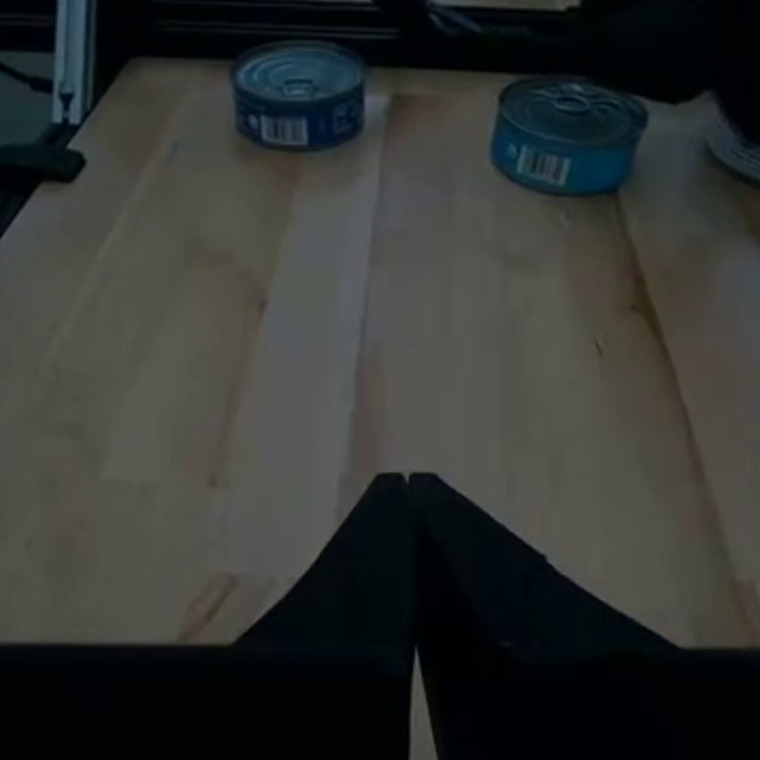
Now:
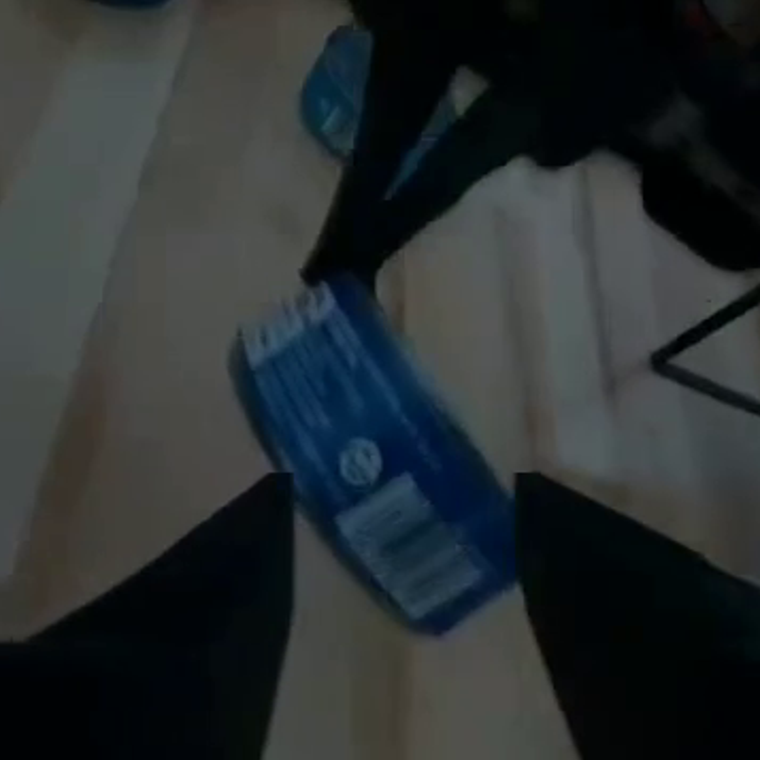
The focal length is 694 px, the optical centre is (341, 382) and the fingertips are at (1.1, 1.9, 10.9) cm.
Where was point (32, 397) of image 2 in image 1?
[315, 428]
